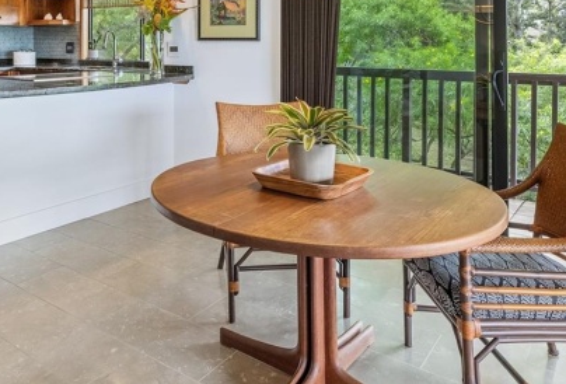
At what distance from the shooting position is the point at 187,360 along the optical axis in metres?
2.19

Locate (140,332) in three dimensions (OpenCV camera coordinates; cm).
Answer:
(-61, 60, 236)

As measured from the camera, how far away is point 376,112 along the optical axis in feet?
13.2

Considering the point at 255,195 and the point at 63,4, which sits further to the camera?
the point at 63,4

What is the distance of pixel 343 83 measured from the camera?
3981mm

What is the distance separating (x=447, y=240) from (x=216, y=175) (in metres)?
0.90

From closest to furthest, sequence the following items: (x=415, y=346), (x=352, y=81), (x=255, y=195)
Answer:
(x=255, y=195) < (x=415, y=346) < (x=352, y=81)

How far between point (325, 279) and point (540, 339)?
0.63 meters

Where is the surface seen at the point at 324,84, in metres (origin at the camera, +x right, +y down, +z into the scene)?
(0.28, -0.76, 3.92)

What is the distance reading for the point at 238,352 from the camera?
7.52ft

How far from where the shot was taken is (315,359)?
2029 mm

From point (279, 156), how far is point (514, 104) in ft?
10.0

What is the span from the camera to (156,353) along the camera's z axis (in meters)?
2.22

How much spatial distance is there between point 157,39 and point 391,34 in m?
2.05

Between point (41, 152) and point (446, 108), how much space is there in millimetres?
2631

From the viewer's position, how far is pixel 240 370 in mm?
2166

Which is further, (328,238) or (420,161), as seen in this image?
(420,161)

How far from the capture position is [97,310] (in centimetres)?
251

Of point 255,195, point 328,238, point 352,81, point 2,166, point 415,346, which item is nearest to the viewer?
point 328,238

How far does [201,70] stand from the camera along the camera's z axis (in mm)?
4548

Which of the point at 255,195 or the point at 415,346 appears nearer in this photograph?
the point at 255,195

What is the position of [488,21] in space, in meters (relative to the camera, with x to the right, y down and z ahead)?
(1.18, -1.01, 3.41)

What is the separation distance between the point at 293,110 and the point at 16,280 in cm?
181
